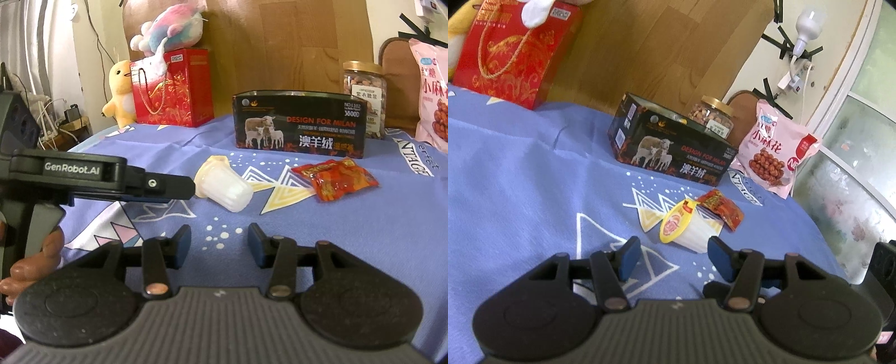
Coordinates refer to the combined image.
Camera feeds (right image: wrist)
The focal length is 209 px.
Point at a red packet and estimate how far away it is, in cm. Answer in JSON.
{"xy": [721, 208], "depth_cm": 29.4}
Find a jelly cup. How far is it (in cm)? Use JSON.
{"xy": [688, 228], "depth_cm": 18.2}
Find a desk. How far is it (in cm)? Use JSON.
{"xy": [518, 182], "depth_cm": 14.6}
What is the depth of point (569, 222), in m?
0.149
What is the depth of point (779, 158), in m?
0.544
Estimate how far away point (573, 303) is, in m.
0.055
